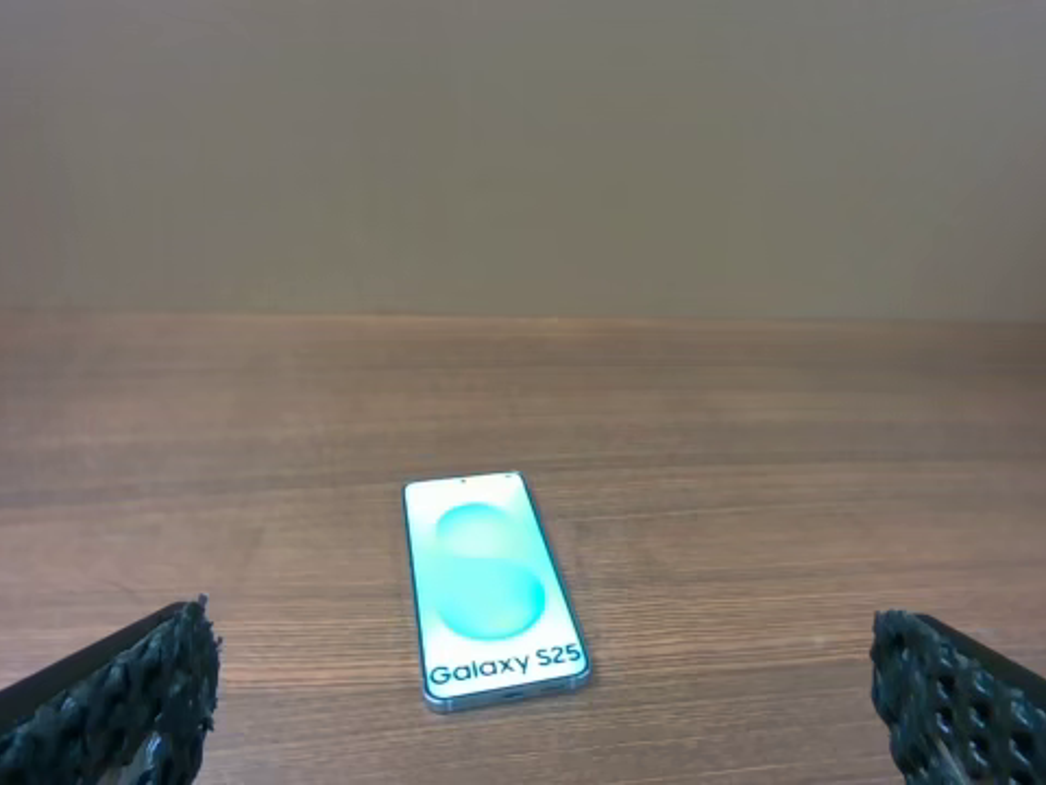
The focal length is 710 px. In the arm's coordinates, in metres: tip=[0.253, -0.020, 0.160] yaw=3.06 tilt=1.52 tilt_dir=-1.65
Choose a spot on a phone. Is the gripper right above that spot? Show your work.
Phone: pixel (502, 644)
Spot straight below the gripper: below the image
Offset right in the image ≈ -0.013 m
Offset up in the image ≈ 0.145 m
Image right, in the arm's axes = (cos(yaw), sin(yaw)) = (cos(3.06), sin(3.06)) = (-0.997, 0.082)
Image up, in the arm's axes = (-sin(yaw), cos(yaw)) = (-0.082, -0.997)
Move = offset right × image right + offset up × image up = -0.013 × (-0.997, 0.082) + 0.145 × (-0.082, -0.997) = (0.001, -0.146) m
Goal = tip + move = (0.253, -0.020) + (0.001, -0.146) = (0.254, -0.166) m
Length of the move = √(0.001² + (-0.146)²) = 0.146 m
Lined up (within 0.02 m)? 0.146 ≥ 0.02, so no
